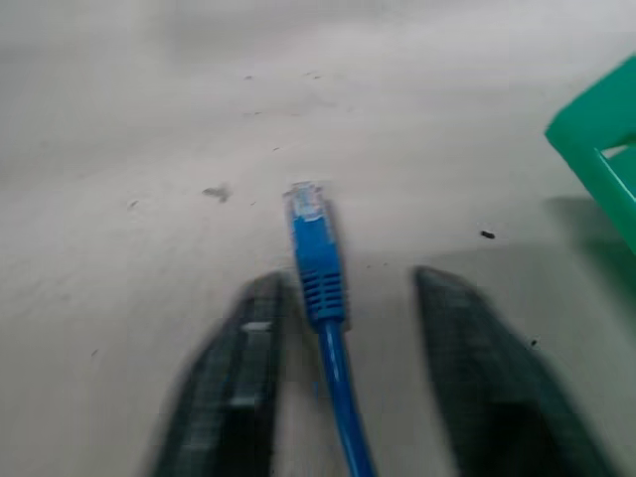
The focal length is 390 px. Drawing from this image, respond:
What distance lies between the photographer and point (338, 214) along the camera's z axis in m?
0.117

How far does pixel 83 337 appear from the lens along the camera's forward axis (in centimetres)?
10.0

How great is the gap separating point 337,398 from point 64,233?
0.093m

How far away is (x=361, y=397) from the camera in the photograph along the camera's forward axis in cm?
9.2

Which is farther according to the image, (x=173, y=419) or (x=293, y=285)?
(x=293, y=285)

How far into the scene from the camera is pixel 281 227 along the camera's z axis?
0.116 meters

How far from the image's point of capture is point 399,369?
0.095 meters

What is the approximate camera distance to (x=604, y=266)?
106 millimetres

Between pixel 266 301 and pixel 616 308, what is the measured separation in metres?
0.090

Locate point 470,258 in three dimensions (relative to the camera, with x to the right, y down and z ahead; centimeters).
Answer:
(4.4, 0.6, 10.8)

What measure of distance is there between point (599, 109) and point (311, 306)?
84mm

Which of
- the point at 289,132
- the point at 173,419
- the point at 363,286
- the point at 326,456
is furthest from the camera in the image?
the point at 289,132

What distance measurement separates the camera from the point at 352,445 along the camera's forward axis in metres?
0.082

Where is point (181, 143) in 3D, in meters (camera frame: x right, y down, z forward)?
(-0.044, -0.032, 0.132)

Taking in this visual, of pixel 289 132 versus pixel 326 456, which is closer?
pixel 326 456

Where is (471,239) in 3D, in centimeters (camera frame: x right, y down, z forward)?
(4.5, 0.1, 11.0)

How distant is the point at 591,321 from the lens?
0.098 m

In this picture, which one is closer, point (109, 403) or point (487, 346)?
point (487, 346)

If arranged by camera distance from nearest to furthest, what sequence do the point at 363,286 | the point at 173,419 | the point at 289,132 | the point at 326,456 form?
the point at 173,419 < the point at 326,456 < the point at 363,286 < the point at 289,132

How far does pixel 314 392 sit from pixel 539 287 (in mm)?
65

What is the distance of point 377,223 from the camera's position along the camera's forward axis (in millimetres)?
114

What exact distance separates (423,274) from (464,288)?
0.049 feet

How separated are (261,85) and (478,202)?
88mm
